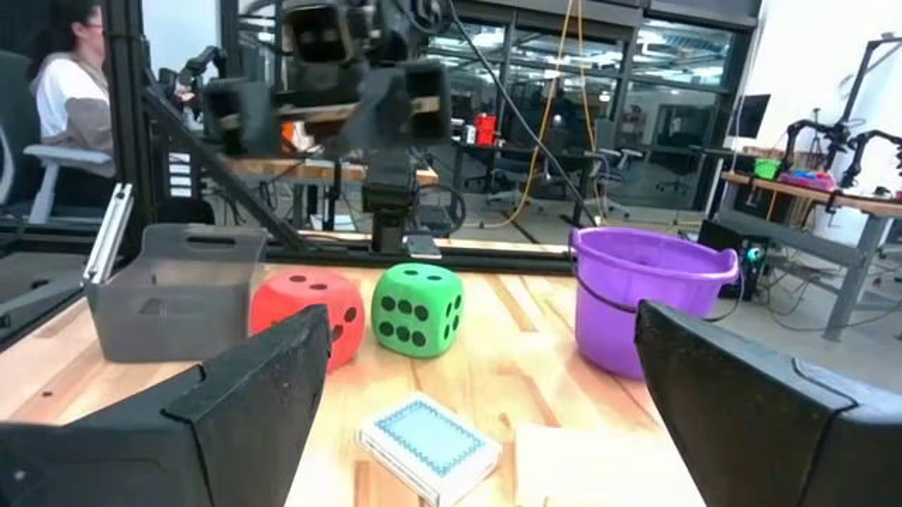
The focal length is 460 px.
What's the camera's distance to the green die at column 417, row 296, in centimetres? Somewhere near 46.0 centimetres.
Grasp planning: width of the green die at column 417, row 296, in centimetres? Just about 9.8 centimetres.
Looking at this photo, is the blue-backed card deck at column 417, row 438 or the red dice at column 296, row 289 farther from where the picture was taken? It's the red dice.
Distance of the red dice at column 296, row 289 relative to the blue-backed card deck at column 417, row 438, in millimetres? Estimated: 177 millimetres.
